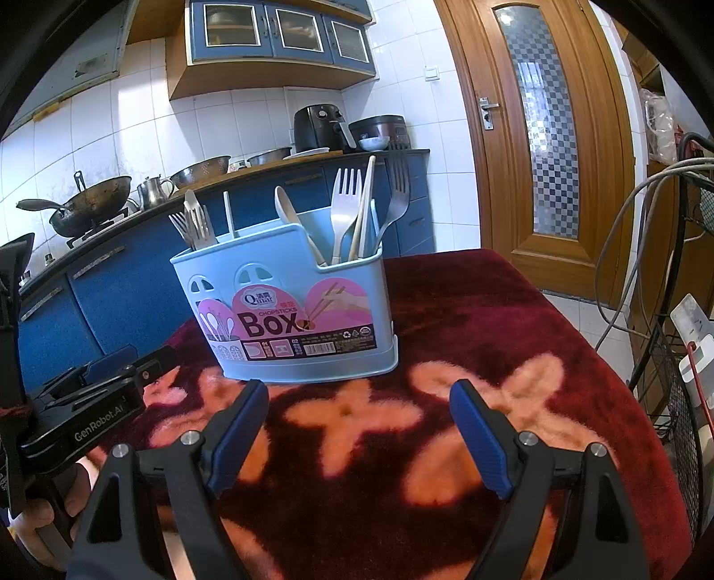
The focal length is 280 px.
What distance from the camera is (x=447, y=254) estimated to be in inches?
18.47

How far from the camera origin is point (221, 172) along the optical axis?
28.75 inches

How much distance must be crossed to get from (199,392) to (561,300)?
156.7 cm

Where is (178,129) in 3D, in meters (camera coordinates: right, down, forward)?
(-0.785, -0.789, 0.806)

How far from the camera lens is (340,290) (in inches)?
8.09

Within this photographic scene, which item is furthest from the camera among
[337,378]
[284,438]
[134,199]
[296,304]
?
[134,199]

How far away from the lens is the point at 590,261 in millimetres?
1012

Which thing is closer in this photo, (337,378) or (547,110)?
(337,378)

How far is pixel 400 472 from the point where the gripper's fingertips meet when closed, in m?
0.07

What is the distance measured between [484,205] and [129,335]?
1.60 metres

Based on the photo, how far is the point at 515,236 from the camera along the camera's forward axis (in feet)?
4.13

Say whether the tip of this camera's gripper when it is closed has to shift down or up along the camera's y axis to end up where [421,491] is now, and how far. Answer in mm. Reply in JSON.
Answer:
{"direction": "down", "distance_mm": 68}

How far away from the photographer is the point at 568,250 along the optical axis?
1.08 meters

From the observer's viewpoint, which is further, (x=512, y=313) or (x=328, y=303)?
(x=512, y=313)

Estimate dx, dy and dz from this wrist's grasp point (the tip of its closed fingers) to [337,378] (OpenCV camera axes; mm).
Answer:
(-20, 26, 114)

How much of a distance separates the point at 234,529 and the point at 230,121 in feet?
4.77

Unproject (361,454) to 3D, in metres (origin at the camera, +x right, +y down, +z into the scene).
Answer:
(0.002, 0.095, 0.163)

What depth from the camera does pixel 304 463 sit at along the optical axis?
0.16 metres

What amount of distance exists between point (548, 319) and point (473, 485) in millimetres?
212

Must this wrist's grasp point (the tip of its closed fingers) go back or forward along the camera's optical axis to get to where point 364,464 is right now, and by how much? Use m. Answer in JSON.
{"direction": "forward", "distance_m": 0.026}

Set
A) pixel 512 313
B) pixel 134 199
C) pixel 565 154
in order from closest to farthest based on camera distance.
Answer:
pixel 512 313 < pixel 134 199 < pixel 565 154

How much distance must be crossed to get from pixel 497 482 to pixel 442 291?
311mm

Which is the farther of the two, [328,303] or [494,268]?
[494,268]

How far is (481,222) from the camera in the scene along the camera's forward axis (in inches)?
53.11

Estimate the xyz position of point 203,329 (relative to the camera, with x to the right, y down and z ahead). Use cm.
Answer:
(-15.4, 1.9, 24.1)

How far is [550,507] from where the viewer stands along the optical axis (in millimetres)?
92

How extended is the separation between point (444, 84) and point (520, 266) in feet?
3.57
